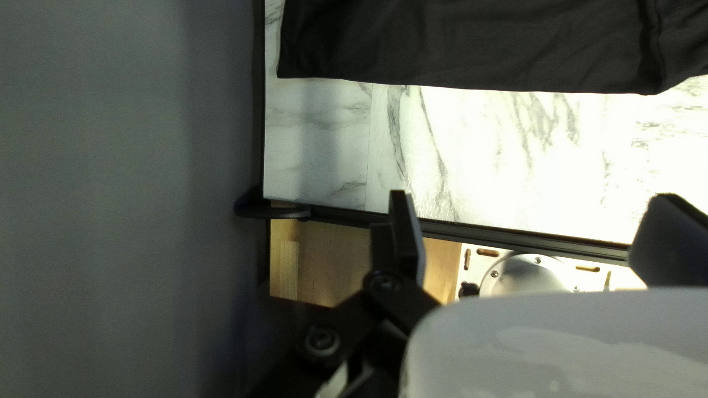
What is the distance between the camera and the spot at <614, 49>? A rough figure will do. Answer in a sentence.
In camera coordinates, the spot at <614, 49> has a depth of 0.43 metres.
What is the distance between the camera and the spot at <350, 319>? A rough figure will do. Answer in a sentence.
In camera coordinates, the spot at <350, 319> has a depth of 0.10 metres.
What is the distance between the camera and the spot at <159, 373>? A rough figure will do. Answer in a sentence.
In camera coordinates, the spot at <159, 373> has a depth of 0.48 metres.
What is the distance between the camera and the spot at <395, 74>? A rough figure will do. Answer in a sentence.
In camera coordinates, the spot at <395, 74> has a depth of 0.51 metres.
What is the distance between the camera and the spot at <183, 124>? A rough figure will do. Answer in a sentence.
In camera coordinates, the spot at <183, 124> has a depth of 0.46 metres.
